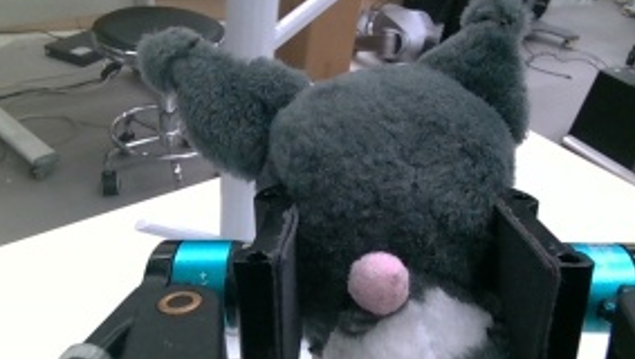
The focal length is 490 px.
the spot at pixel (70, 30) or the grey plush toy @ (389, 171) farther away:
the spot at pixel (70, 30)
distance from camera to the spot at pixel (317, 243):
0.084 meters
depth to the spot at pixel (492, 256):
0.085 meters
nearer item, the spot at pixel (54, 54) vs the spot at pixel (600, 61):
the spot at pixel (54, 54)
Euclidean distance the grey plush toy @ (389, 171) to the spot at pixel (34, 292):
0.323 meters
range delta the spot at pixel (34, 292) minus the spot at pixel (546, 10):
-3.638 meters
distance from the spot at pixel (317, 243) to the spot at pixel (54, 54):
2.244 meters
